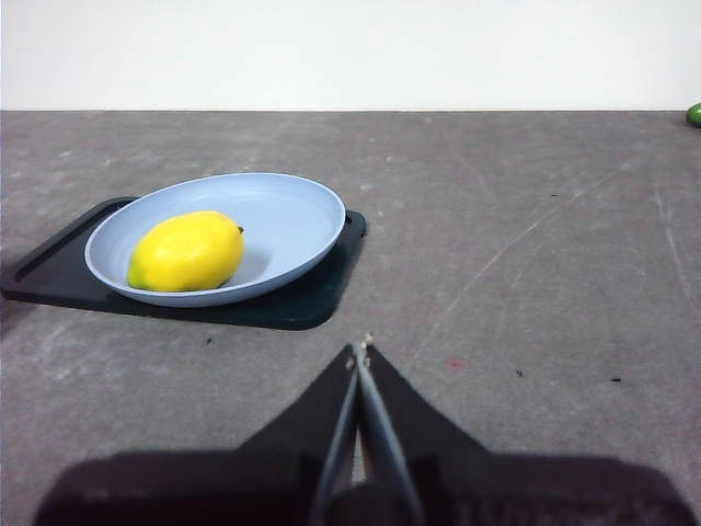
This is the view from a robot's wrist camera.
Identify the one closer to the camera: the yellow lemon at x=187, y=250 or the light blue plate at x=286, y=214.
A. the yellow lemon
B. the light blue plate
A

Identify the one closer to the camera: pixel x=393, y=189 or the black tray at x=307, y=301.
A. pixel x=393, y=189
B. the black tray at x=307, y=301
B

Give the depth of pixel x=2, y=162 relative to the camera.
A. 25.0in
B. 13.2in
A

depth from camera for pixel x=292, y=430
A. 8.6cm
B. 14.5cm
A

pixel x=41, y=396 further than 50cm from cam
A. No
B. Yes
A

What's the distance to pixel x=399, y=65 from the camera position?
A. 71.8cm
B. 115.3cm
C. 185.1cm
A

